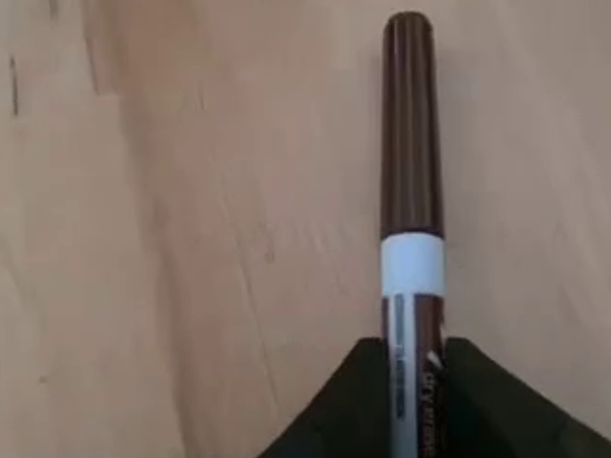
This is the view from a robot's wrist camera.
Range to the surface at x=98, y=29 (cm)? 10.5 centimetres
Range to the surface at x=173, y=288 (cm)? 9.2 centimetres
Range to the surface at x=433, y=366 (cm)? 8.2 centimetres
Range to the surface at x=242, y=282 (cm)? 9.1 centimetres
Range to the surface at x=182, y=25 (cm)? 10.4 centimetres
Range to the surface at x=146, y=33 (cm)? 10.4 centimetres
